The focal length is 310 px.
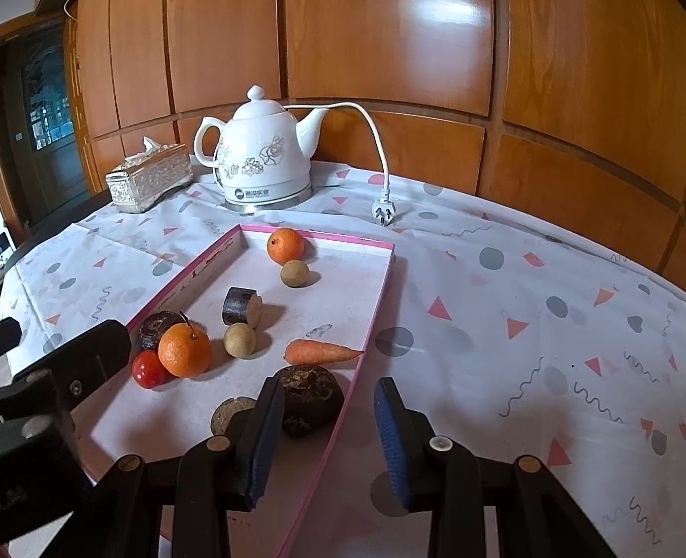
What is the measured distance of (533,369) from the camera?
22.3 cm

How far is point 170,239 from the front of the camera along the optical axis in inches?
15.45

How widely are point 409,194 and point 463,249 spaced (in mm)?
165

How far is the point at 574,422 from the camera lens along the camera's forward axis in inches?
6.93

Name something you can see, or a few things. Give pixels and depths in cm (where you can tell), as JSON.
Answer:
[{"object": "carrot", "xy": [323, 352], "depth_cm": 21.0}, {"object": "pink-rimmed tray", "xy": [375, 294]}]

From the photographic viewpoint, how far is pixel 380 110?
1.520 ft

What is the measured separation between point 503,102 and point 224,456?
0.519 metres

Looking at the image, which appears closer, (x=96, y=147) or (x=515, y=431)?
(x=515, y=431)

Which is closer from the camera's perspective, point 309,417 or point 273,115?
point 309,417

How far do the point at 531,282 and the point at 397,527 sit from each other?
0.301 m

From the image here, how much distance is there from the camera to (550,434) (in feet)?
0.559

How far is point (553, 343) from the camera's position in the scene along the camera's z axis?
247 mm

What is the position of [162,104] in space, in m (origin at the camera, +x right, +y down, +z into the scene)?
(-0.496, -0.506, 0.650)

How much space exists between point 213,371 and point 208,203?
1.223ft

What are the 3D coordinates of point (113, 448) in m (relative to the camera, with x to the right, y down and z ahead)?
(-0.163, 0.117, 0.146)

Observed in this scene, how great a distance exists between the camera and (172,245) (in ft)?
1.238

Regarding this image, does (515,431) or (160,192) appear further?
(160,192)

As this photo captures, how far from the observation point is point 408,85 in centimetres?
41.5
